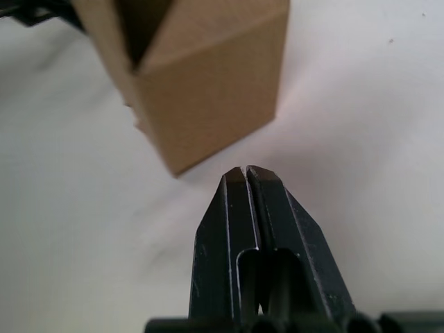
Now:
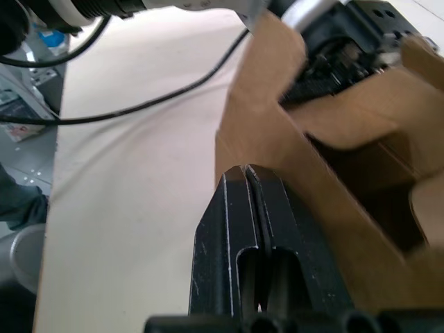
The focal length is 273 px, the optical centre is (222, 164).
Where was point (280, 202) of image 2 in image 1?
on the gripper
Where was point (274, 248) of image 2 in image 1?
on the gripper
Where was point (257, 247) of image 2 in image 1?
on the gripper
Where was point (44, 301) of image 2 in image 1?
out of view
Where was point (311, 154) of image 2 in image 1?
moved
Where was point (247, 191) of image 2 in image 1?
on the gripper
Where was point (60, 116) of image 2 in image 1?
out of view
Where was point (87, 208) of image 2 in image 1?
out of view
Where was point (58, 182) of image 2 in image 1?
out of view
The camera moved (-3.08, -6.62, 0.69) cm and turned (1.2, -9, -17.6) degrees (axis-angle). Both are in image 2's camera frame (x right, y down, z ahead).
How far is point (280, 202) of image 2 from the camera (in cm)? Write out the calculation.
In image 1: it moves with the camera, so can't triangulate
Estimated depth ≈ 7.1 cm
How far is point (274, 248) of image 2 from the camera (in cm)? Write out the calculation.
In image 1: it moves with the camera, so can't triangulate
Estimated depth ≈ 5.9 cm
